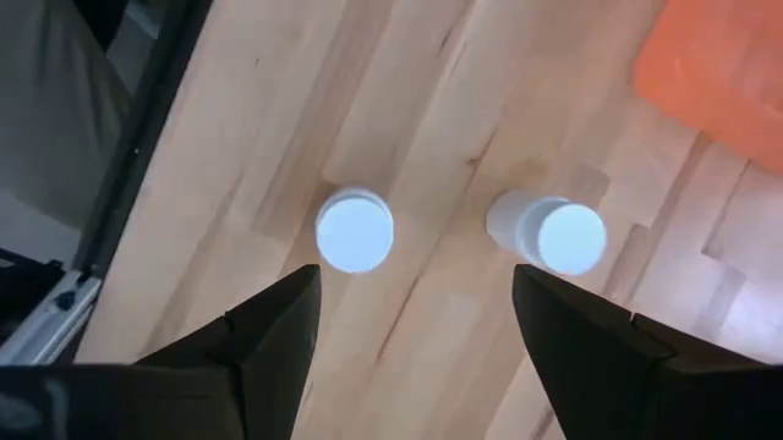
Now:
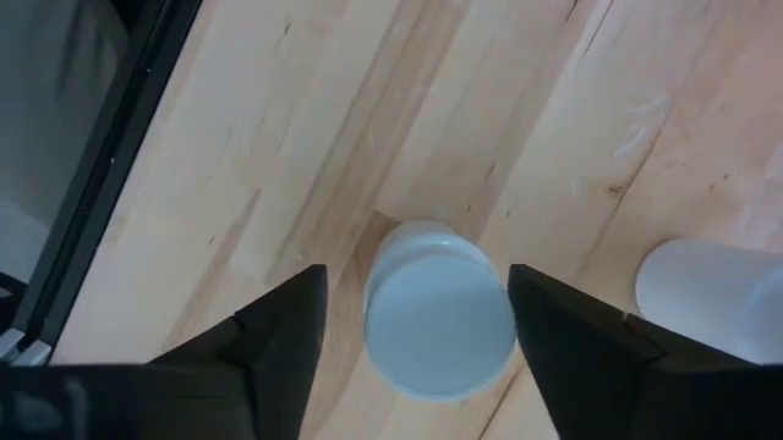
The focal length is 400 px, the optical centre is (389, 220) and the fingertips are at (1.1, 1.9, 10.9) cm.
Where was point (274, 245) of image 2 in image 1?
[255, 205]
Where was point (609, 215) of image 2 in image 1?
[469, 178]
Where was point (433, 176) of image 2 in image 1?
[358, 155]
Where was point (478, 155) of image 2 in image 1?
[387, 141]
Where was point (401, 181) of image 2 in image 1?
[338, 159]
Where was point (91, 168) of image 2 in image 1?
[124, 155]
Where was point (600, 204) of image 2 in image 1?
[463, 171]
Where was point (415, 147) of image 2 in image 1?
[346, 136]
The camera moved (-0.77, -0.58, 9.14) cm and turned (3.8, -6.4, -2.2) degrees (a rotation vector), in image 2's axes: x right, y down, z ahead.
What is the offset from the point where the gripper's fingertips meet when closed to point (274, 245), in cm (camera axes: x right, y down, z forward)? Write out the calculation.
Same point in image 1: (255, 205)
Lens distortion: small
With the camera's turn undone = (255, 205) rotated by (-3.8, 6.4, 2.2) degrees = (303, 227)
Parallax in x = 303 - 274 = 29 px
Pixels from centre = 303 - 389 = -86 px
Depth = (focal length × move right - pixels from centre × move ahead) / parallax = (400 × (-0.77) - (-86) × 9.14) / 29 = (-308 - (-786.04)) / 29 = 478.04 / 29 = 16.5 cm
Right of the camera = (x - centre x) × depth / focal length = (274 - 389) × 16.5 / 400 = -4.7 cm
Down from the camera = (y - centre y) × depth / focal length = (245 - 220) × 16.5 / 400 = 1.0 cm
Offset = (right, down, depth) - fingertips = (-4.7, 1.0, 16.5) - (1.1, 1.9, 10.9) = (-5.8, -0.9, 5.6) cm
Between the fingers? no
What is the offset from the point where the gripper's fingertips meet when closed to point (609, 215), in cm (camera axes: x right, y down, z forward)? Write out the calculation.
Same point in image 1: (469, 178)
Lens distortion: small
With the camera's turn undone = (469, 178) rotated by (-3.8, 6.4, 2.2) degrees = (517, 208)
Parallax in x = 517 - 609 = -92 px
Pixels from centre = 517 - 389 = 128 px
Depth = (focal length × move right - pixels from centre × move ahead) / parallax = (400 × (-0.77) - 128 × 9.14) / (-92) = (-308 - 1169.92) / (-92) = -1477.92 / (-92) = 16.1 cm
Right of the camera = (x - centre x) × depth / focal length = (609 - 389) × 16.1 / 400 = 8.9 cm
Down from the camera = (y - centre y) × depth / focal length = (215 - 220) × 16.1 / 400 = -0.2 cm
Offset = (right, down, depth) - fingertips = (8.9, -0.2, 16.1) - (1.1, 1.9, 10.9) = (7.8, -2.1, 5.2) cm
Between the fingers? no
